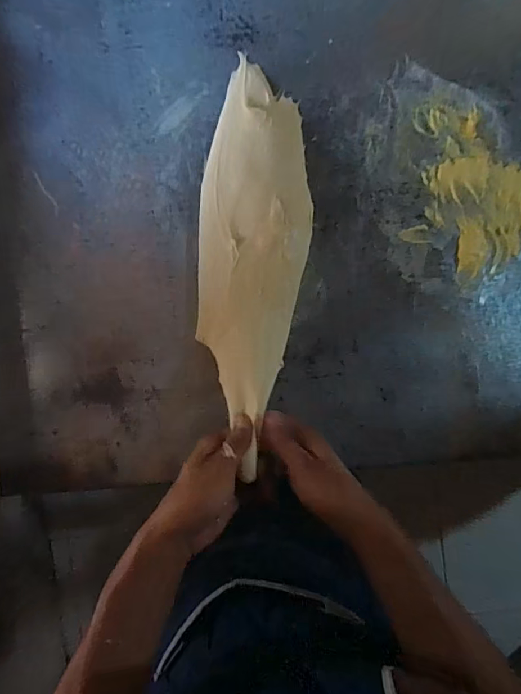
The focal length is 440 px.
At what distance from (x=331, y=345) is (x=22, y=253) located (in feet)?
1.180

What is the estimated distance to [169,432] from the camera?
503mm

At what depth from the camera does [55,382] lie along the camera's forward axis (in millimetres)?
499

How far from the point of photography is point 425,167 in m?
0.493

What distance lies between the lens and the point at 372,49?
500 mm

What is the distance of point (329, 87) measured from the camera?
0.502m

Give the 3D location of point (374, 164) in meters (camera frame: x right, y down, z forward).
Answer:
(0.125, -0.200, 0.497)

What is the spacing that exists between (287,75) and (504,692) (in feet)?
2.019

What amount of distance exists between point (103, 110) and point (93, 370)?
0.934ft

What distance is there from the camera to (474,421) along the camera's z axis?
498 mm

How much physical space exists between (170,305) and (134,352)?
6.7cm

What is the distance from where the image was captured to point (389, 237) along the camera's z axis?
0.493 metres

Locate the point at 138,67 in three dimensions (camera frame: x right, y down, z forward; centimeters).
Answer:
(-13.4, -30.5, 50.1)

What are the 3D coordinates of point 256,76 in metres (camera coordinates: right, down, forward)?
(-0.005, -0.292, 0.495)

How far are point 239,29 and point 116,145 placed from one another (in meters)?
0.185

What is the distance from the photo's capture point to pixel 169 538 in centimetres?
35.1

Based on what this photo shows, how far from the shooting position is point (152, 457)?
50.2 centimetres

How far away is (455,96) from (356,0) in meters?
0.149
